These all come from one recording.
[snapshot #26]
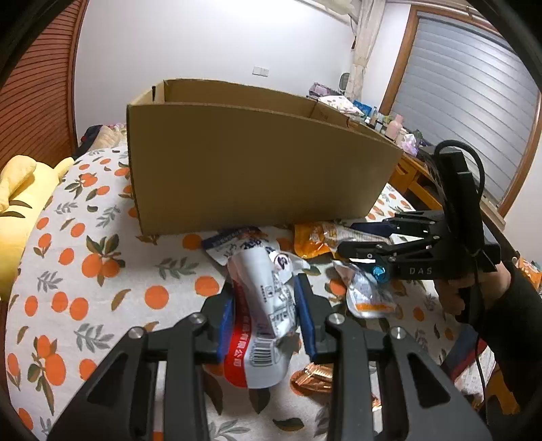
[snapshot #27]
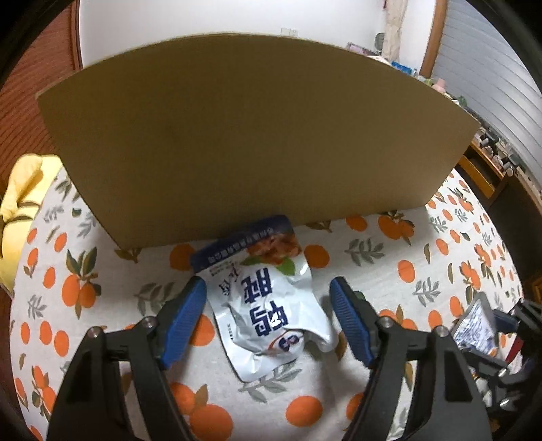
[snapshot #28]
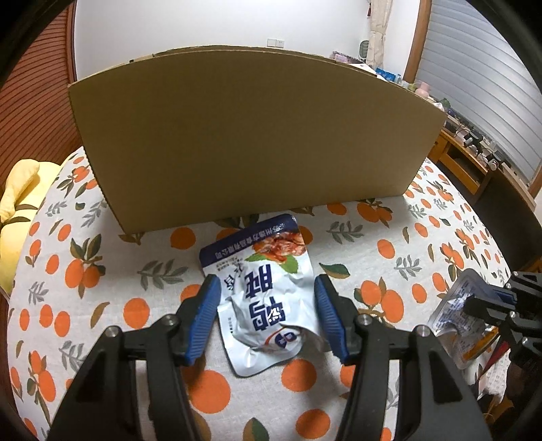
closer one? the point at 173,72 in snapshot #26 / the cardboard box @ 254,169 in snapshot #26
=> The cardboard box @ 254,169 in snapshot #26.
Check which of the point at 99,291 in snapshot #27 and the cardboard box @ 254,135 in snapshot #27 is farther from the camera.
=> The point at 99,291 in snapshot #27.
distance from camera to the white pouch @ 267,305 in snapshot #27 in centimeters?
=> 9.9 cm.
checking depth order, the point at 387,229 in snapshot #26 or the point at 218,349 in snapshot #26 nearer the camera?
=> The point at 218,349 in snapshot #26.
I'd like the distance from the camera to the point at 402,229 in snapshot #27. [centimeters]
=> 16.9 cm.
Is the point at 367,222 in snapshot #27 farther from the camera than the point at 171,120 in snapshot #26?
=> Yep.
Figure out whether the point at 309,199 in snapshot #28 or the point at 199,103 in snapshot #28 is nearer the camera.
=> The point at 199,103 in snapshot #28.
